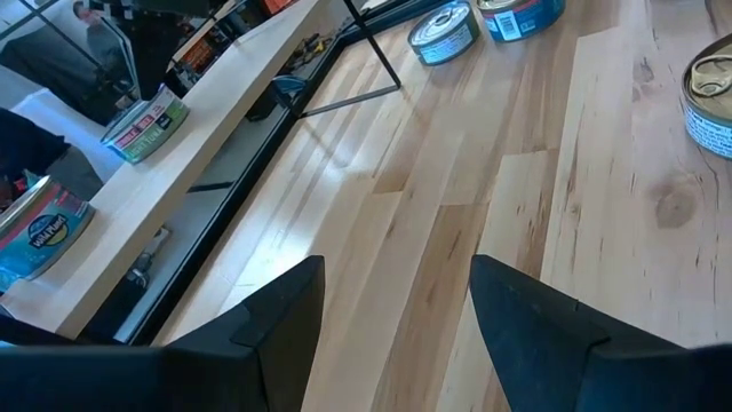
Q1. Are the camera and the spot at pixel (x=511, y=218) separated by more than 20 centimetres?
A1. Yes.

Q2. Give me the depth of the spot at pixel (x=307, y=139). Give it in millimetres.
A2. 539 millimetres.

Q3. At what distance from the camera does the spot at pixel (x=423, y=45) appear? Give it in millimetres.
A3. 450 millimetres.

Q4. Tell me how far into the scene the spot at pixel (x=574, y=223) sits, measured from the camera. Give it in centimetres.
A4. 23.3 centimetres.

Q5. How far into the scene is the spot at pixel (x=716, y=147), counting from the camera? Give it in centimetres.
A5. 20.5 centimetres.

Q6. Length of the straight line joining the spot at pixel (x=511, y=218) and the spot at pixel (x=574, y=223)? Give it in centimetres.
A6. 4.2 centimetres.

